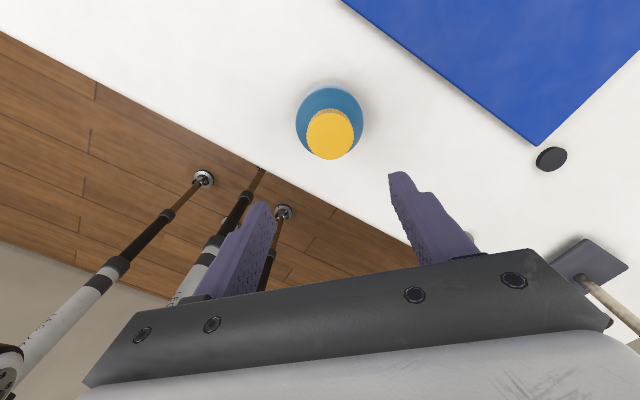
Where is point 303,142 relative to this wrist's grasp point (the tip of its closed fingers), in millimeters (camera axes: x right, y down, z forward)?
(-25, -68, 133)

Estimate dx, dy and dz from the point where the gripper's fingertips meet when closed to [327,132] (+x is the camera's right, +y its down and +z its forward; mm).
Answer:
(2, -65, 83)

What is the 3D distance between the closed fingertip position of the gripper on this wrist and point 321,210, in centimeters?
116.8

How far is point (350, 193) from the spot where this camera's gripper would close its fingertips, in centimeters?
28.7

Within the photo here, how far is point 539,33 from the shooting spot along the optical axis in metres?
0.308

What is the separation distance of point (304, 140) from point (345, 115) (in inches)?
2.31

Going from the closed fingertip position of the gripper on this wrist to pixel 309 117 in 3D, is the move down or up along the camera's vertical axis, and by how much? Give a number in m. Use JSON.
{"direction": "up", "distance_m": 0.088}

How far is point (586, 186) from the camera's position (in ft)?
1.372

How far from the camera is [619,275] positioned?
513 millimetres

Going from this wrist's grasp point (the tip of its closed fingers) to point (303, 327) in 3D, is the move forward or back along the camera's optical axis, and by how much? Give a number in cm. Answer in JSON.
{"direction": "back", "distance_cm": 9.7}

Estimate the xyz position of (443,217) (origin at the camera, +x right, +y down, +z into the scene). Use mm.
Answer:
(48, 7, 96)

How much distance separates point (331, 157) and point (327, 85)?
10.7 cm

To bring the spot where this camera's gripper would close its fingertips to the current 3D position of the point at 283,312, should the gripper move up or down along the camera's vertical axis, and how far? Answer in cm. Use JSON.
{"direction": "down", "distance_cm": 2.7}

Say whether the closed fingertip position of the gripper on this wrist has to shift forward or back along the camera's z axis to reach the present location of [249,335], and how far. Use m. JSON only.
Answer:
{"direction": "back", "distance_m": 0.095}

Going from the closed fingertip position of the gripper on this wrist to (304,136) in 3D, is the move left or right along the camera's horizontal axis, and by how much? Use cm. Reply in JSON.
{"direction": "left", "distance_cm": 2.3}

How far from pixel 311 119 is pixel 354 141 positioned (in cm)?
5.9

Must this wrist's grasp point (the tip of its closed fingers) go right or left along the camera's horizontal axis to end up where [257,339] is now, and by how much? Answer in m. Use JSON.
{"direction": "left", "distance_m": 0.020}

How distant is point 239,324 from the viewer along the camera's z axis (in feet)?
0.199

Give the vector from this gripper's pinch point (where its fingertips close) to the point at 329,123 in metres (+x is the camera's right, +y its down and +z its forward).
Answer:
(0.004, -0.073, 0.079)

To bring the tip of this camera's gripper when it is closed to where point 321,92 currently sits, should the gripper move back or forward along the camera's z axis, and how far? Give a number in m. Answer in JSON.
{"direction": "forward", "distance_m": 0.110}
